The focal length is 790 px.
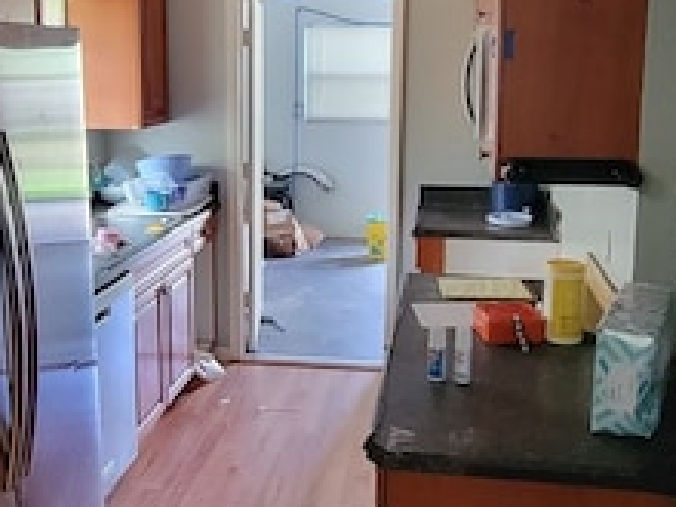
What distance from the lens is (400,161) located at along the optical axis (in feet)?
12.2

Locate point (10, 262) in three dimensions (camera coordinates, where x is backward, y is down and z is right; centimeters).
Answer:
(-175, 2, -73)

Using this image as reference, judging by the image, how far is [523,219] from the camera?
311 centimetres

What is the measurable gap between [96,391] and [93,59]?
168 cm

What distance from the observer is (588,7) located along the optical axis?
170 cm

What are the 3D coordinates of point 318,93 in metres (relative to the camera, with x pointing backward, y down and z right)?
(-6.59, -1.36, -0.18)

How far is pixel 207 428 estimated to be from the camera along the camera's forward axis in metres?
3.40

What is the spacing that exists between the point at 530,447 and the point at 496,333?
20.7 inches

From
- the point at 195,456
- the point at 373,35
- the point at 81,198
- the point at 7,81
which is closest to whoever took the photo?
the point at 7,81

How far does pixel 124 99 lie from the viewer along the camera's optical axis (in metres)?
3.46

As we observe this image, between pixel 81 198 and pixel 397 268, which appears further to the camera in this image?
pixel 397 268

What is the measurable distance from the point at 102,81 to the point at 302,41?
10.7 ft

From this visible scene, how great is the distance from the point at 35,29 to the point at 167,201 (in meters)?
1.68

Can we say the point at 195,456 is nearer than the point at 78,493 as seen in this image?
No

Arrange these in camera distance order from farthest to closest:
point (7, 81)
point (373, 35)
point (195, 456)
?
point (373, 35) → point (195, 456) → point (7, 81)

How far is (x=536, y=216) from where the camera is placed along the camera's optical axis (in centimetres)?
317

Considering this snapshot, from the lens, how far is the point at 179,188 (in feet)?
11.7

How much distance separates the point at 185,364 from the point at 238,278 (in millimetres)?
541

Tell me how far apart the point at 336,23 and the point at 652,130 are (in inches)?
200

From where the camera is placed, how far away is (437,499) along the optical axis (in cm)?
149

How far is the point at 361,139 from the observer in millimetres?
6595

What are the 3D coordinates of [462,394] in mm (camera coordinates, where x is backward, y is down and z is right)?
(-1642, 281, 249)
